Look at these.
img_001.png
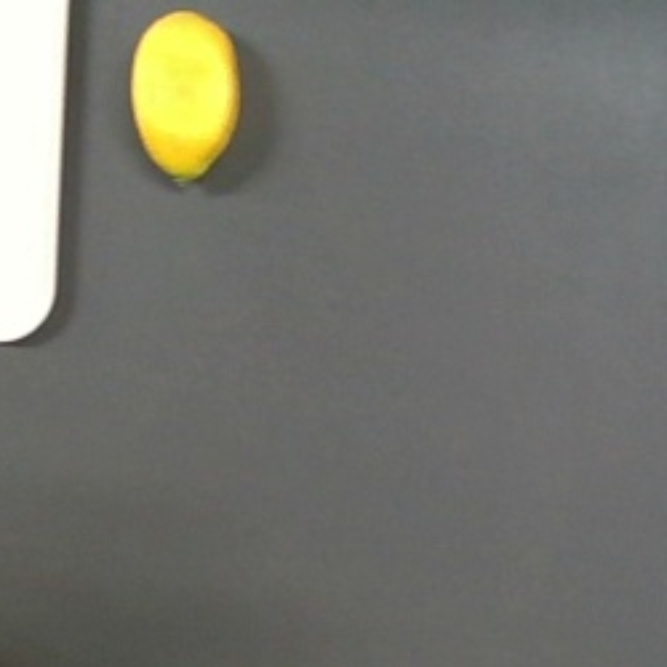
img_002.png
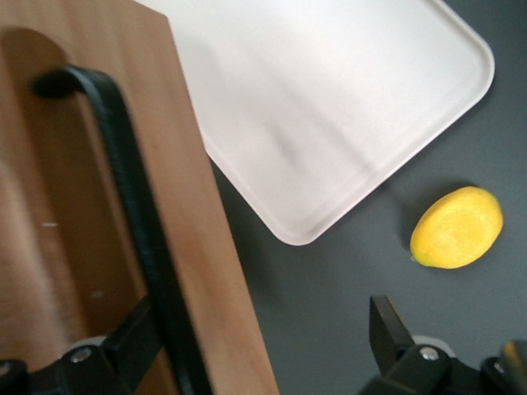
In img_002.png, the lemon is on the right.
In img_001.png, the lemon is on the left.
